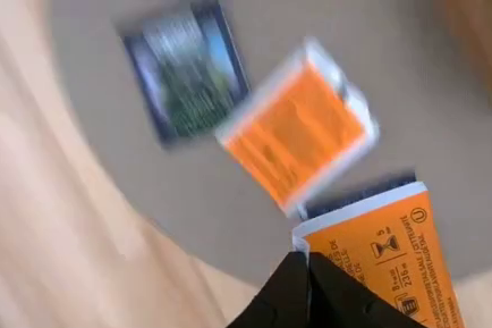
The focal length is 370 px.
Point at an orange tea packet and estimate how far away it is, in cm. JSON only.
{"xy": [298, 132], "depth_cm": 22.1}
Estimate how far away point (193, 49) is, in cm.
21.9
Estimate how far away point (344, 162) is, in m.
0.224
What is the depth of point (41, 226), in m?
0.252
